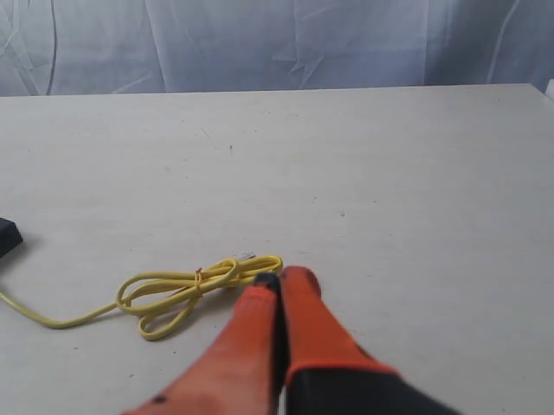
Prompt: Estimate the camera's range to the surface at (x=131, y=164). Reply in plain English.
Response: The camera is separated from the surface at (x=131, y=164) by 50.6 cm.

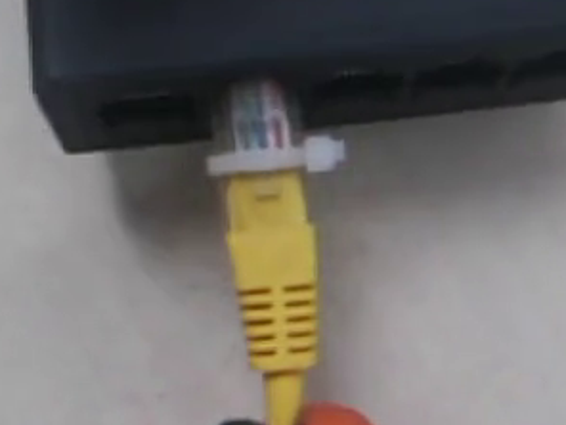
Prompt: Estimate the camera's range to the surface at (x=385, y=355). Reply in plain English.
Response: The camera is separated from the surface at (x=385, y=355) by 15.2 cm.

